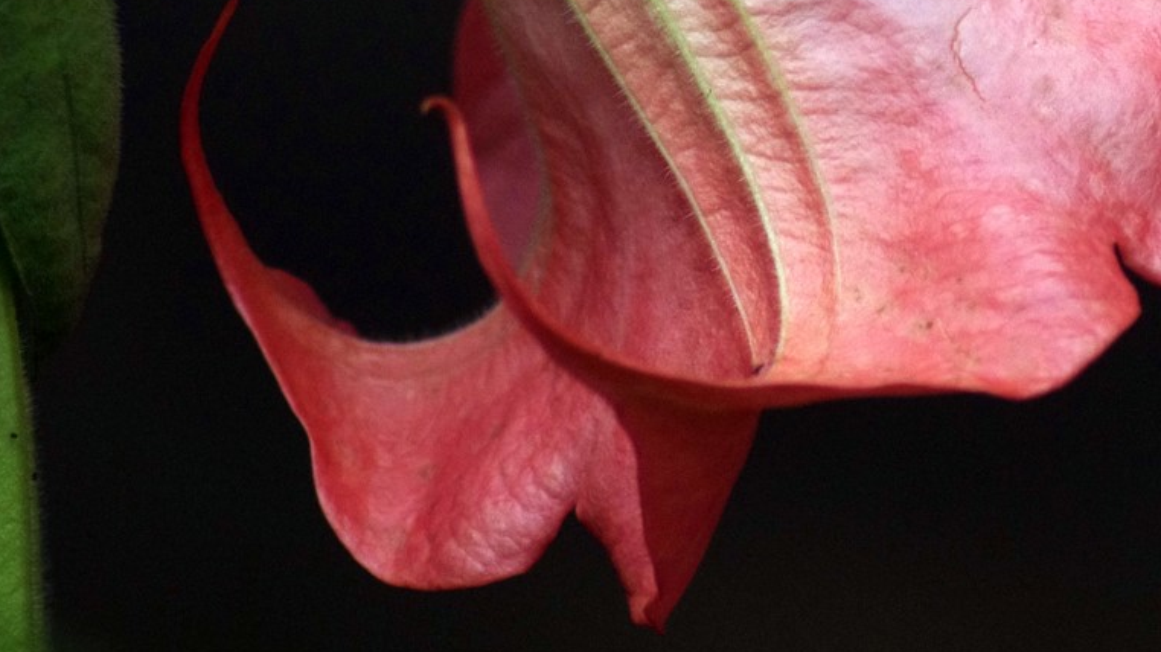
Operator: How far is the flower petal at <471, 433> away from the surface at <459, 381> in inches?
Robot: ~0.4 in
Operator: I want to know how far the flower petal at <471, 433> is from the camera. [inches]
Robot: ~15.0 in
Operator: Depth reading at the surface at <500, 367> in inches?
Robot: ~15.2 in
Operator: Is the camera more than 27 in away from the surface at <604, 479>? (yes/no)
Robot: No
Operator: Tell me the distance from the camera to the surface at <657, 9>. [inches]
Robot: ~14.4 in
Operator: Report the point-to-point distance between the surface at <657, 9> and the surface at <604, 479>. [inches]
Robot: ~2.0 in
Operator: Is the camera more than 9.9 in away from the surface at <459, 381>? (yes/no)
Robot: Yes
